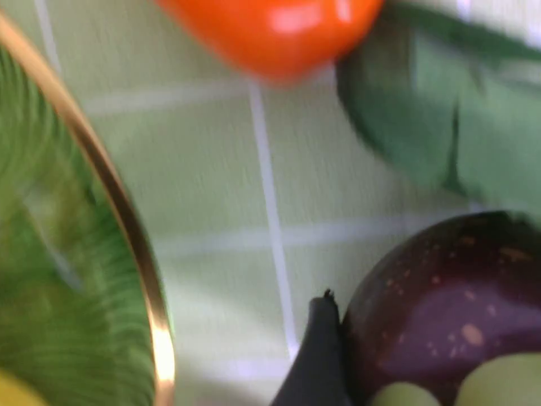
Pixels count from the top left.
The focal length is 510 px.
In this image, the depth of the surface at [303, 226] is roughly 13.0cm.
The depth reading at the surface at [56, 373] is 14.5cm.
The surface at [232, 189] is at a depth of 13.0cm.
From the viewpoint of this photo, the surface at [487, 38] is 11.2cm away.
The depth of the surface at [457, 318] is 7.4cm.
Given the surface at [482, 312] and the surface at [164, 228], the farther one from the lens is the surface at [164, 228].
